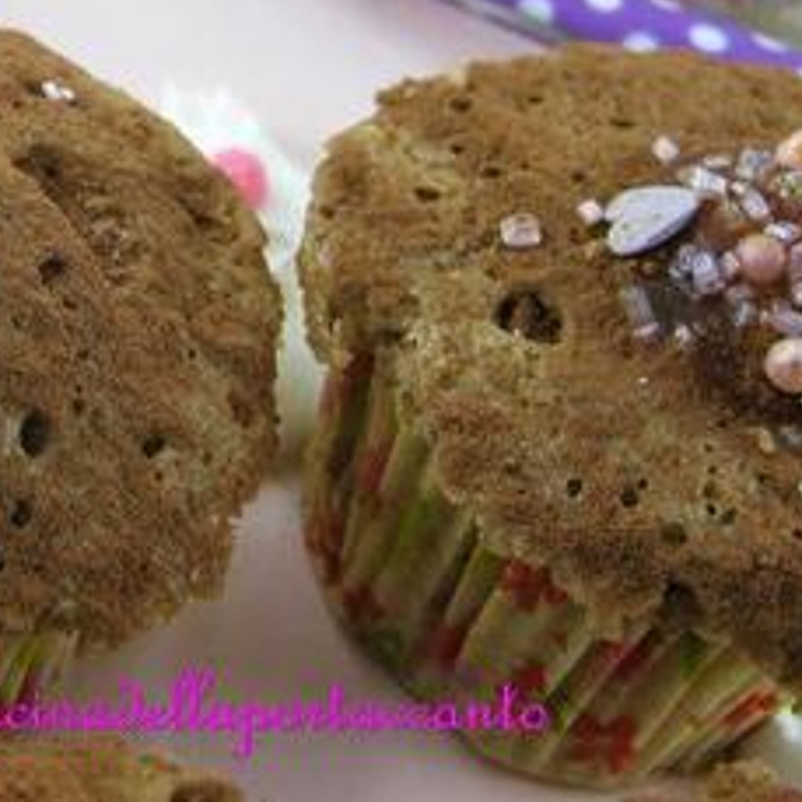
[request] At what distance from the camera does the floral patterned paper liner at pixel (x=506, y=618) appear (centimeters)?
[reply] 22.5 centimetres
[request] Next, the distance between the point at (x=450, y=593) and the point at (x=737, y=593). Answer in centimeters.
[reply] 2.8 centimetres
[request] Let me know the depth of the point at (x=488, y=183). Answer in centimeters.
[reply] 22.9 centimetres
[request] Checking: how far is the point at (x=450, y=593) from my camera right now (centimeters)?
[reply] 23.0 centimetres
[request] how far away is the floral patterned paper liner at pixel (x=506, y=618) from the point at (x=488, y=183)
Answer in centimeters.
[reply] 3.6 centimetres
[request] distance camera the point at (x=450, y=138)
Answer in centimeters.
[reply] 23.4 centimetres
